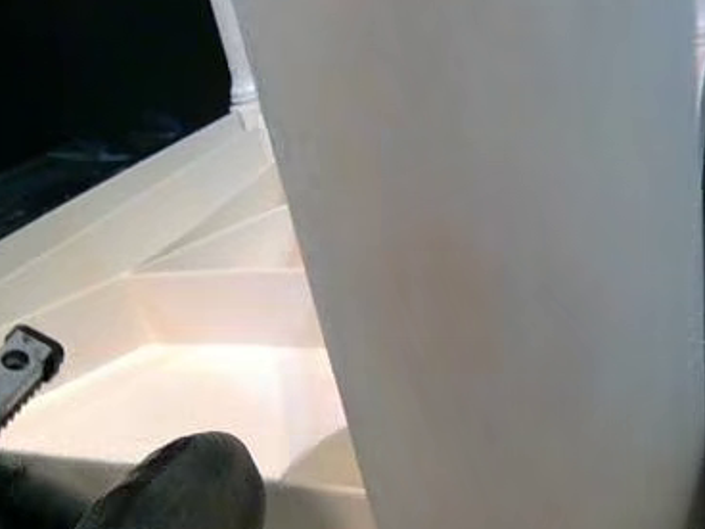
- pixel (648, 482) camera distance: 7.1 cm
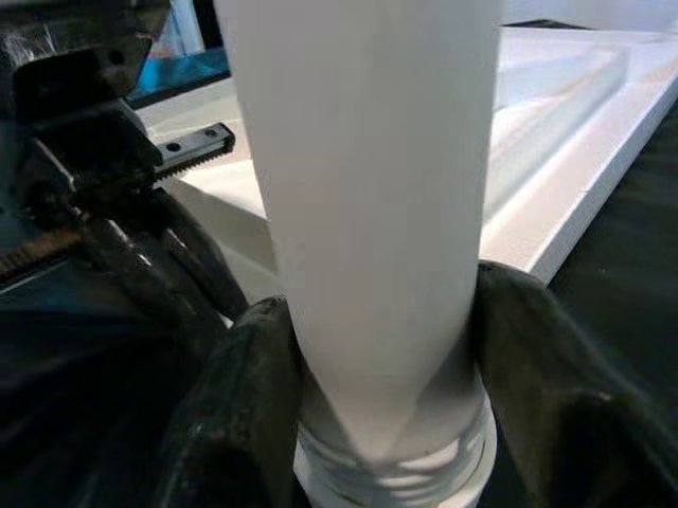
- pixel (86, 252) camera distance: 14.0 cm
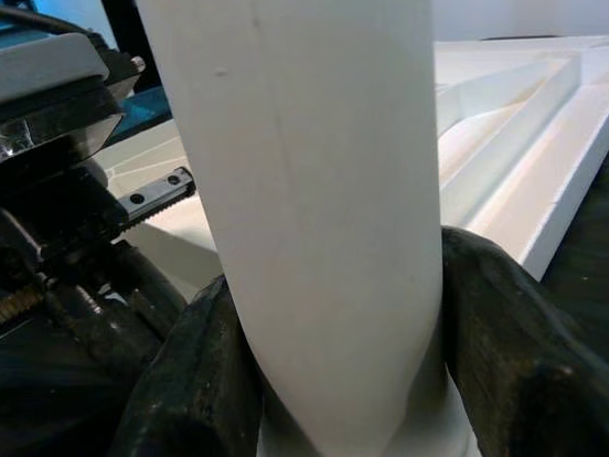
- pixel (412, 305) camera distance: 6.7 cm
